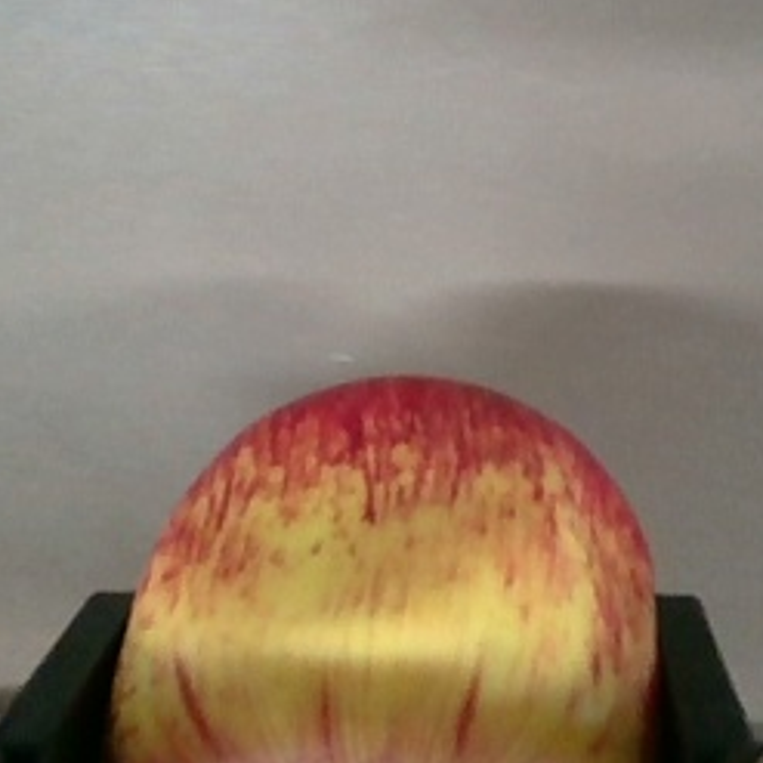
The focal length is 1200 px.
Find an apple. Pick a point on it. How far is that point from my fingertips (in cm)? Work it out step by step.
Where the fingertips would meet: pixel (391, 688), depth: about 16.4 cm
Apple: pixel (384, 684), depth: about 11.7 cm
Ahead = object depth - fingertip depth = 11.7 - 16.4 = -4.7 cm
Right of the fingertips: about 0.2 cm
Down from the fingertips: about -1.8 cm
Total distance = sqrt(ahead^2 + right^2 + down^2) = sqrt((-4.7)^2 + 0.2^2 + (-1.8)^2) = 5.0 cm
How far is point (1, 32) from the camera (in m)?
0.21
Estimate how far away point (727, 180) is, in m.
0.20
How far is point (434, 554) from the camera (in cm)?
12.5
